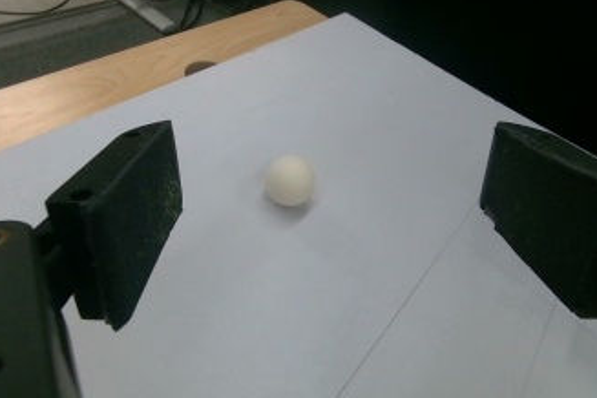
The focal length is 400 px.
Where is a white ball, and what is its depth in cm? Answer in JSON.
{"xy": [289, 185], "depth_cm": 30.0}
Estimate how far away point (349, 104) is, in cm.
44.0
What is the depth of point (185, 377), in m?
0.226
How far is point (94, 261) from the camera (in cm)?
7.0
